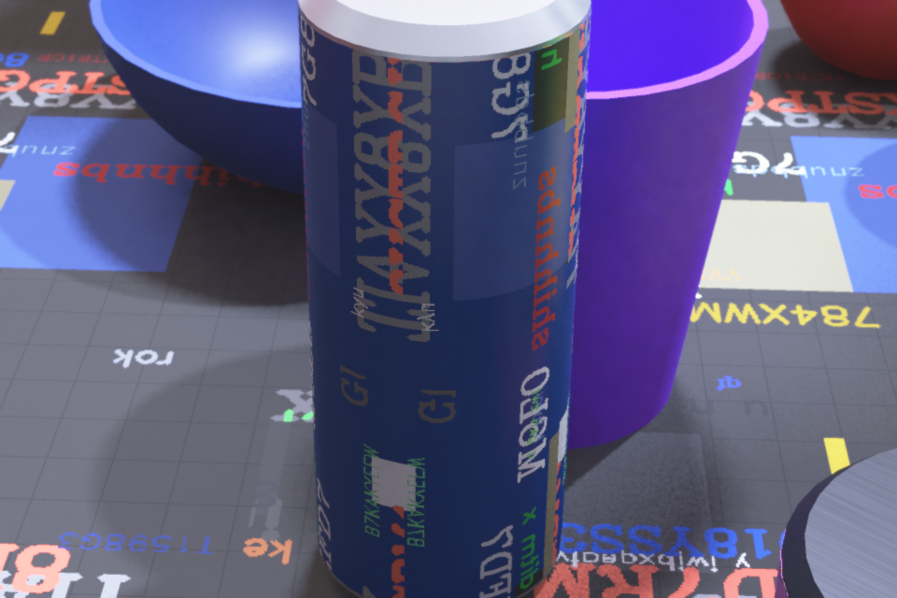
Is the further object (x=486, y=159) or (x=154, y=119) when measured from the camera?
(x=154, y=119)

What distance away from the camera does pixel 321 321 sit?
354mm

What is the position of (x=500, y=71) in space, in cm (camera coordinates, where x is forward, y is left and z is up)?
(31.3, -0.9, 3.9)

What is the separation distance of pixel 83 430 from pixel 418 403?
4.76 inches

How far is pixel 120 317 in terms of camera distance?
0.479 m

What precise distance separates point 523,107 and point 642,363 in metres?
0.119

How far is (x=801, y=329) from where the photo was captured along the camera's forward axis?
47.7 cm

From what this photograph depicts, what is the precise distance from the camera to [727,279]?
1.632 ft

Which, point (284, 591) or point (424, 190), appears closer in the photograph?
point (424, 190)

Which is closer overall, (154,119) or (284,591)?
(284,591)

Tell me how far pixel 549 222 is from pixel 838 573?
0.280 ft

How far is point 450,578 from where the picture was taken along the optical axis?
1.217 ft

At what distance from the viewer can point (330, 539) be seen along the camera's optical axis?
38.2 cm

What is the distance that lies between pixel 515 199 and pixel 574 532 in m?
0.106

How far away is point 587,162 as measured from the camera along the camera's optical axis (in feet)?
1.241

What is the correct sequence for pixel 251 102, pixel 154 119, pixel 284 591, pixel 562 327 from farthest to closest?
pixel 154 119 → pixel 251 102 → pixel 284 591 → pixel 562 327

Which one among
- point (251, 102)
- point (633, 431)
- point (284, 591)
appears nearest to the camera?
point (284, 591)

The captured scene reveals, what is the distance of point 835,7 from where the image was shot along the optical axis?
1.878 feet

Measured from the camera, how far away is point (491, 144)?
31.9 cm

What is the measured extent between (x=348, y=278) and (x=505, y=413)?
41 mm

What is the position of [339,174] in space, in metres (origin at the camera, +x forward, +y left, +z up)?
(0.330, 0.020, 0.023)

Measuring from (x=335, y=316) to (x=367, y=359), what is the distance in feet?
0.034

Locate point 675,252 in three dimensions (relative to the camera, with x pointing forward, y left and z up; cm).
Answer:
(40.5, -5.0, 1.0)
